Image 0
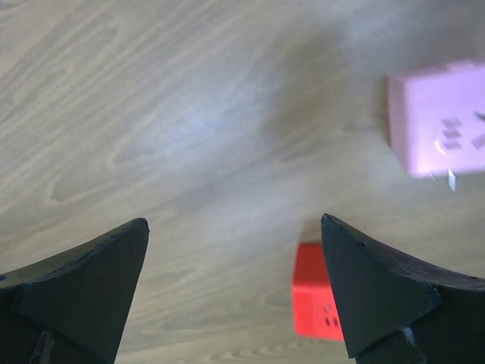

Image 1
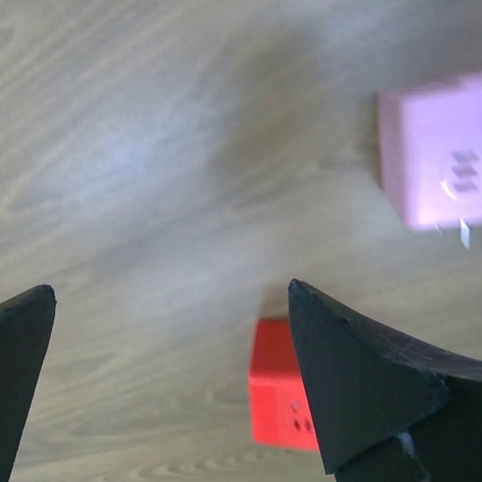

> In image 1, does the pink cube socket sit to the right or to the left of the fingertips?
Right.
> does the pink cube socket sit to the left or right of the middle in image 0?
Right.
